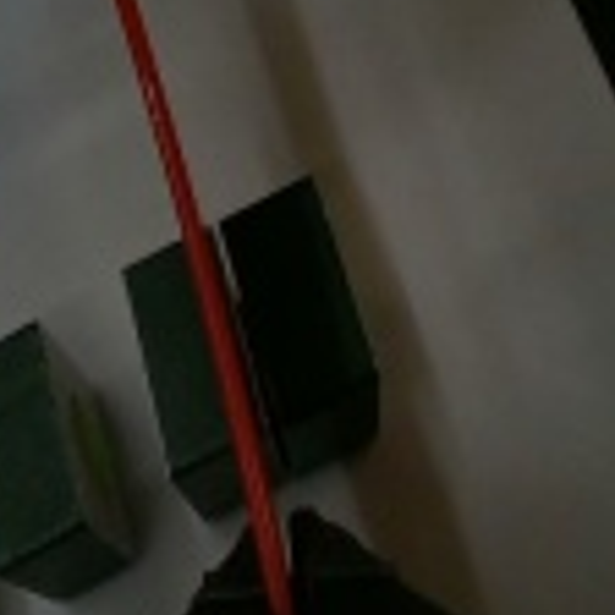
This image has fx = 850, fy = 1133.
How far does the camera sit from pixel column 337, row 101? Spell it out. Two hundred twelve millimetres
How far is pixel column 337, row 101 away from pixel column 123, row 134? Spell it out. Fifty-four millimetres
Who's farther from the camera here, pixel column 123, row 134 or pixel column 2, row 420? Pixel column 123, row 134
